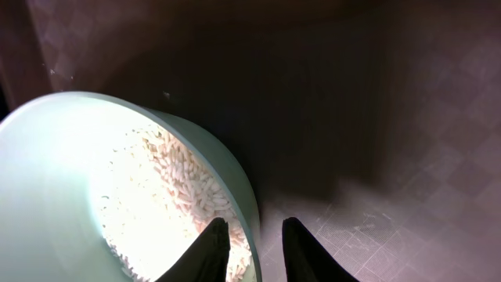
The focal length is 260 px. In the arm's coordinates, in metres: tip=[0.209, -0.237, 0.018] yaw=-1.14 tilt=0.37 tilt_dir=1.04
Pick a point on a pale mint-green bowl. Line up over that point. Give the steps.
Pale mint-green bowl: at (59, 131)
Where the gripper would land: (262, 205)
Offset right in the image ≈ -0.085 m
Offset up in the image ≈ 0.035 m
Image right, in the arm's axes = (cos(yaw), sin(yaw)) = (cos(-1.14), sin(-1.14)) = (0.418, -0.909)
Image up, in the arm's axes = (-sin(yaw), cos(yaw)) = (0.909, 0.418)
Move = offset right × image right + offset up × image up = -0.085 × (0.418, -0.909) + 0.035 × (0.909, 0.418) = (-0.004, 0.092) m
New position = tip + move = (0.209, -0.237) + (-0.004, 0.092) = (0.205, -0.145) m
Distance to move = √((-0.004)² + 0.092²) = 0.092 m
Lined up before moving (within 0.02 m)? 0.092 ≥ 0.02, so no
